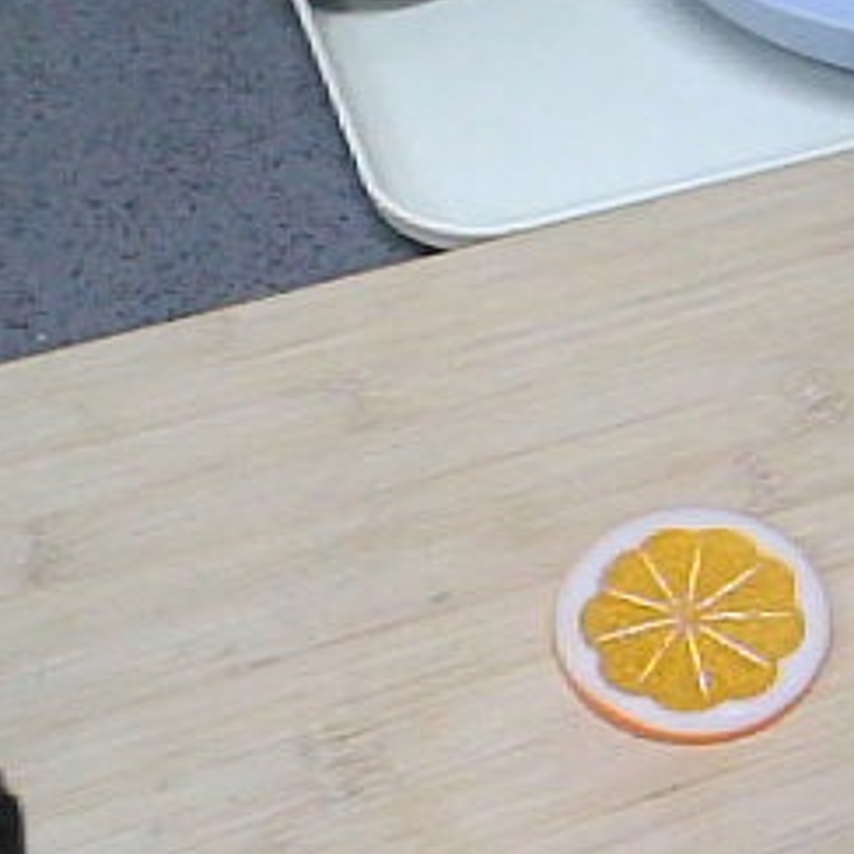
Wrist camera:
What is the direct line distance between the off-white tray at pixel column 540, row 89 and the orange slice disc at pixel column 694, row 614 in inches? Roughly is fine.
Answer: 8
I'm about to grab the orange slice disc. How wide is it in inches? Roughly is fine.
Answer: 2
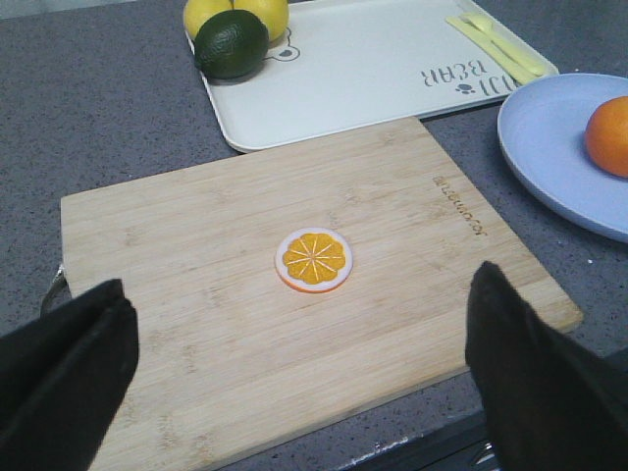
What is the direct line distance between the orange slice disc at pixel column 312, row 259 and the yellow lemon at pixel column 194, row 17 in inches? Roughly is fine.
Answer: 13
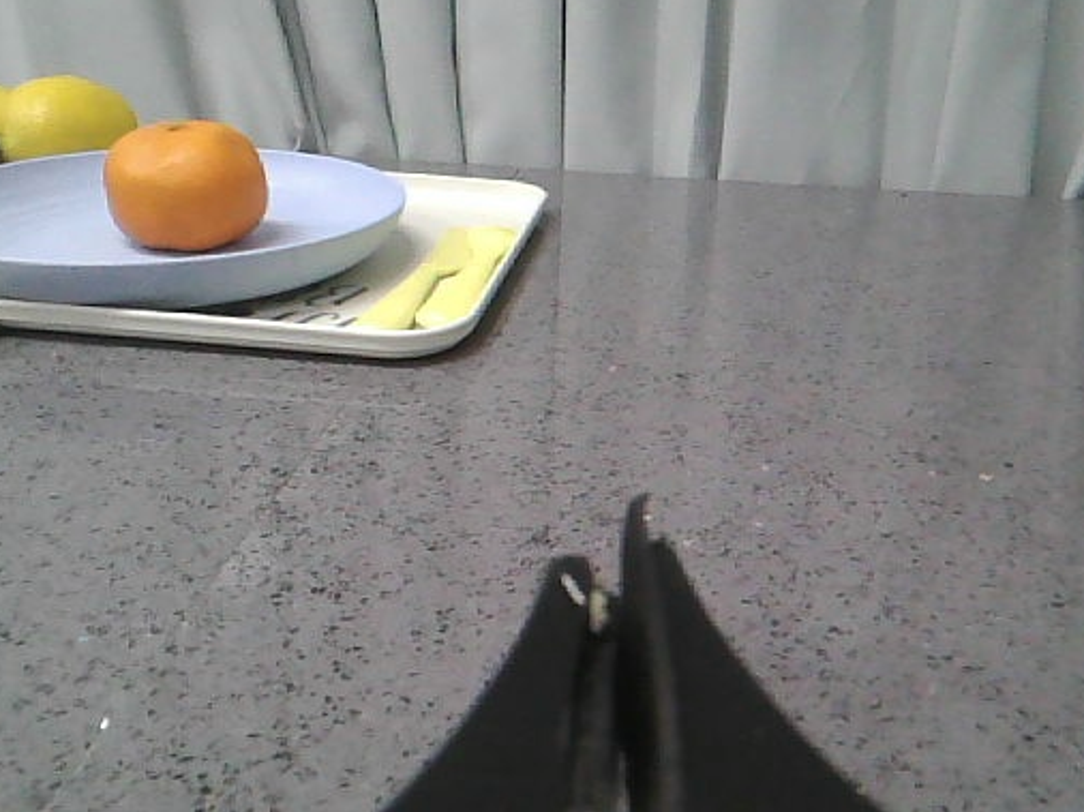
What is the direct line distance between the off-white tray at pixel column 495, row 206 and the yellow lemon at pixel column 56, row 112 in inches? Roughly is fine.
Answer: 10
